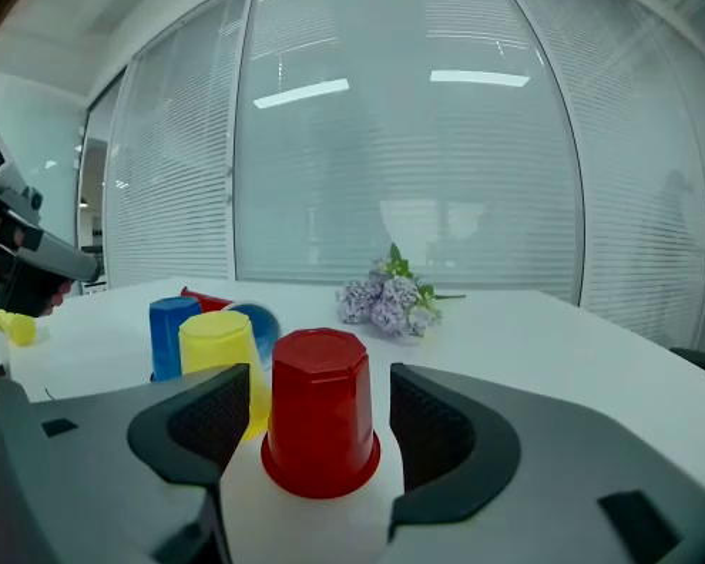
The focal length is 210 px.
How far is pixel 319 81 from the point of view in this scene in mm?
497

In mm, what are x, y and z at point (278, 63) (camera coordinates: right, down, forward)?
(-229, -754, 494)

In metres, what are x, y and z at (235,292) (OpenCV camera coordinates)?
(-0.301, 0.033, 0.509)

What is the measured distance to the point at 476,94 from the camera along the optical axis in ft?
1.461

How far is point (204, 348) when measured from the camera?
0.352 feet

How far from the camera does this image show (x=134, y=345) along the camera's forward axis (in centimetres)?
19.8

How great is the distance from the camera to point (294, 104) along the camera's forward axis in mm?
523

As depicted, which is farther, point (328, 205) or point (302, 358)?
point (328, 205)

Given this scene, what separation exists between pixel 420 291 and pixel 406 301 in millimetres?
27

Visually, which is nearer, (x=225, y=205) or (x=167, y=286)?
(x=167, y=286)

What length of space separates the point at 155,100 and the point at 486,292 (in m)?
1.631

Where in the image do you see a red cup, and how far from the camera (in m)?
[319,408], 0.078 m

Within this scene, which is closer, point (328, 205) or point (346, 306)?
point (346, 306)

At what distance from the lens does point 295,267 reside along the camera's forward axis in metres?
0.625

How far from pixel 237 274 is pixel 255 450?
2.116ft

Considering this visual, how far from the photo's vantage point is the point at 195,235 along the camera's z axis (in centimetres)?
66.1

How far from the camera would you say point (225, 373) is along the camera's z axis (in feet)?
0.248

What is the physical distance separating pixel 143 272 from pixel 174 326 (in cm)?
105.5
